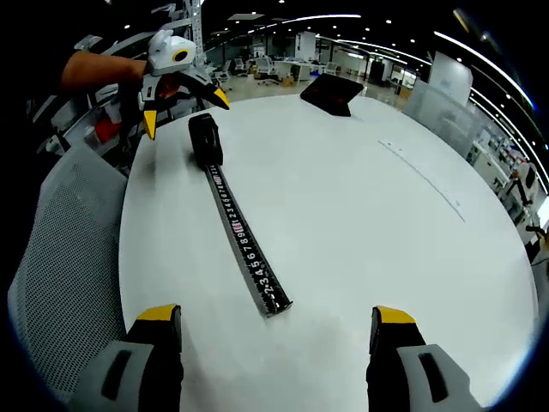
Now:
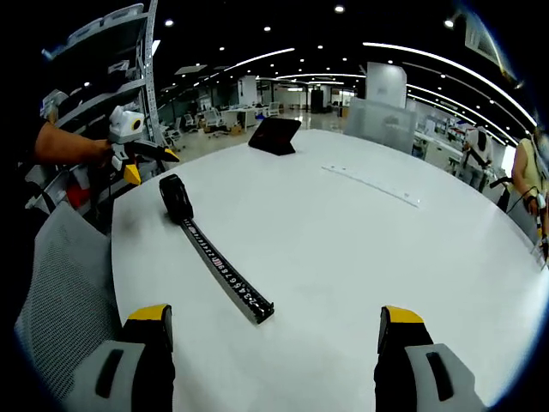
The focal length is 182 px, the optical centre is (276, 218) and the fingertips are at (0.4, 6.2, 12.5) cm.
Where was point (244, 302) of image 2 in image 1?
[258, 289]
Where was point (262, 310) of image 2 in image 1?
[277, 304]
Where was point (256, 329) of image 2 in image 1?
[264, 322]
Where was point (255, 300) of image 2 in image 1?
[271, 290]
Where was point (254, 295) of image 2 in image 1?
[272, 283]
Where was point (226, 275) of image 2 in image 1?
[244, 248]
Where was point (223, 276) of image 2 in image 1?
[240, 248]
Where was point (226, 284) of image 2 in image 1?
[242, 260]
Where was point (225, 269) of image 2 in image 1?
[245, 238]
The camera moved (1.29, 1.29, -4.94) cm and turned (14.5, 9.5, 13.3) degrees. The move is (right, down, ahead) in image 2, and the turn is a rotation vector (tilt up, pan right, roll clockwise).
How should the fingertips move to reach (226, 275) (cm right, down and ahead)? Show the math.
Match in image 1: (244, 248)
Lens distortion: too large to triangulate
Depth by eye ≈ 21.6 cm
Right of the camera ≈ -6.4 cm
Down from the camera ≈ 7.3 cm
Offset = (right, down, depth) - fingertips = (-6.4, 7.3, 21.6) - (0.4, 6.2, 12.5) = (-6.8, 1.1, 9.1) cm
Would the fingertips close on that exact spot? no
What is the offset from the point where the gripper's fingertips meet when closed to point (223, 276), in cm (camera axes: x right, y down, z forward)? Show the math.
Match in image 1: (240, 248)
Lens distortion: too large to triangulate
Depth by eye ≈ 21.6 cm
Right of the camera ≈ -6.8 cm
Down from the camera ≈ 7.4 cm
Offset = (right, down, depth) - fingertips = (-6.8, 7.4, 21.6) - (0.4, 6.2, 12.5) = (-7.2, 1.2, 9.1) cm
Would the fingertips close on that exact spot? no
